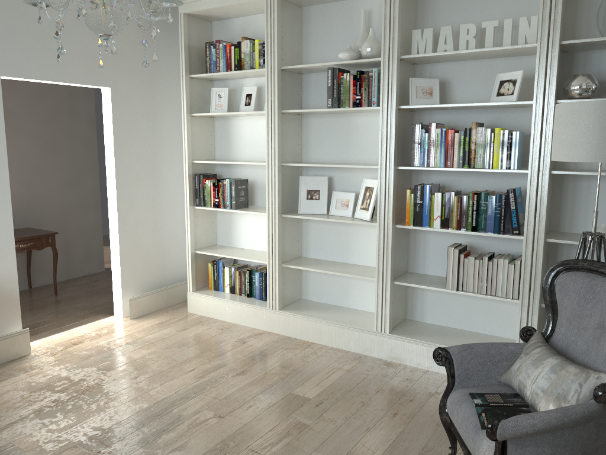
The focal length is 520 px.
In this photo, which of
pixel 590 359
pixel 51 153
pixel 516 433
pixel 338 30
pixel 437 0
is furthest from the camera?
pixel 51 153

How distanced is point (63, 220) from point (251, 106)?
2.82 m

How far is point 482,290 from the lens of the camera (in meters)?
3.43

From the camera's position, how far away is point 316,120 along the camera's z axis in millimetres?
4297

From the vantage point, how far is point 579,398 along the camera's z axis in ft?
6.76

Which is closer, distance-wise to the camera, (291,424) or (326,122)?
(291,424)

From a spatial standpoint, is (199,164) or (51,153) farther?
(51,153)

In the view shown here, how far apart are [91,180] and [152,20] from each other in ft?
14.7

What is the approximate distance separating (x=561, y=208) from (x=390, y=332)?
142cm

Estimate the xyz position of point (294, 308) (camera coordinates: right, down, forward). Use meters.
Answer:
(-0.07, 0.67, 4.33)

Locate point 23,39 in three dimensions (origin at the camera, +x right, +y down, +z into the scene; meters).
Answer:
(-1.99, -1.34, 3.74)

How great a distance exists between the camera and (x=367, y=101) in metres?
3.68

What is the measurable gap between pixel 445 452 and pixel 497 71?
2402 millimetres

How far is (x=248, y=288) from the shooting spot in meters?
4.63

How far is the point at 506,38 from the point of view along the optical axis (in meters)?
3.24

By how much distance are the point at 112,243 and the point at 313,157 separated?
1.93 m

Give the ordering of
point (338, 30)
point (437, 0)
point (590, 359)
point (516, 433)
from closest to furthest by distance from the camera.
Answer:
1. point (516, 433)
2. point (590, 359)
3. point (437, 0)
4. point (338, 30)

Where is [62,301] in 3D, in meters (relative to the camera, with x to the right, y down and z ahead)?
(-2.37, 0.73, 5.17)

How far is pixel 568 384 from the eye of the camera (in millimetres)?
2102

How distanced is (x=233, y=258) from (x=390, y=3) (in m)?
2.37

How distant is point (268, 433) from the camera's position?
283cm

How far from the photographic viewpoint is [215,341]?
415 centimetres

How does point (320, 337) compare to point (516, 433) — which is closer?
point (516, 433)
